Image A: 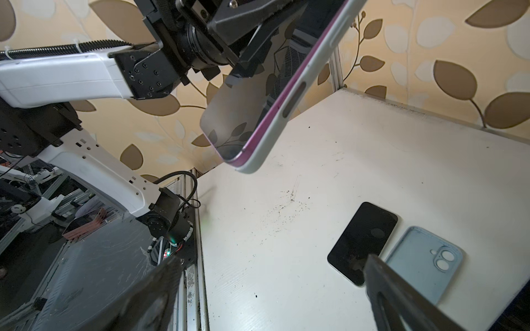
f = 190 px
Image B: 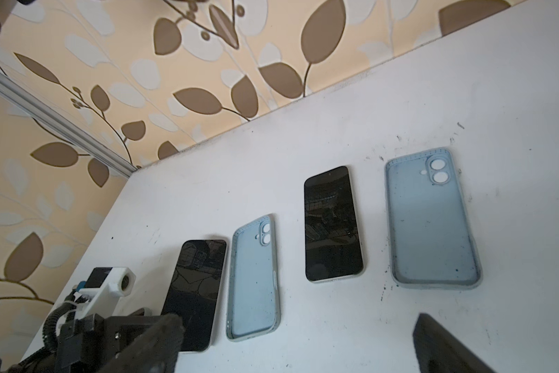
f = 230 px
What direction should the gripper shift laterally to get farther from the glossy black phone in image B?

right

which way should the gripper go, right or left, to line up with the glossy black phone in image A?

right

